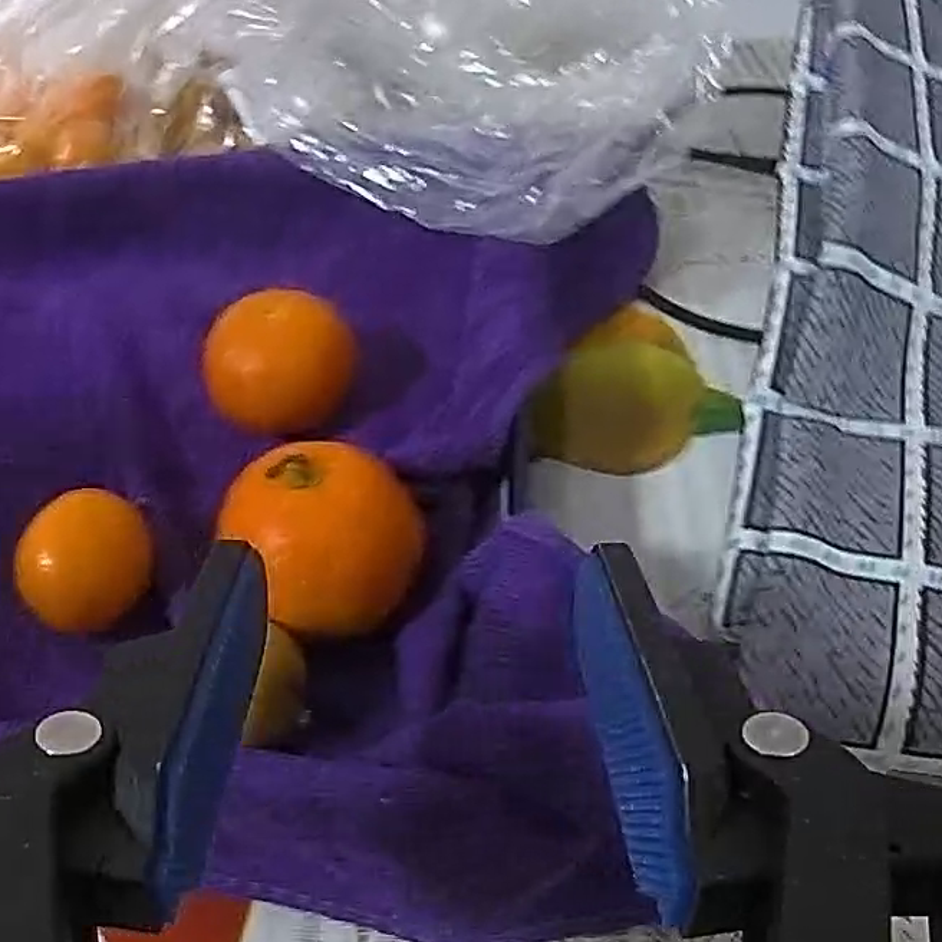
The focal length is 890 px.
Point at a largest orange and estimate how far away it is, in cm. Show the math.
Position in the image: (335, 526)
Endpoints: (274, 450), (381, 624)
Apparent span = sqrt((381 - 274)**2 + (624 - 450)**2) = 204 px
Actual span ~ 4.1 cm
Distance from the camera = focal length * actual span / apparent span = 890 * 4.1 / 204 = 17.9 cm
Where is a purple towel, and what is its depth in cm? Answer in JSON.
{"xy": [0, 338], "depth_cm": 28.4}
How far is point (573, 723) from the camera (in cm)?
12.6
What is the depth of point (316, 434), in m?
0.23
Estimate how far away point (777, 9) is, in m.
0.41
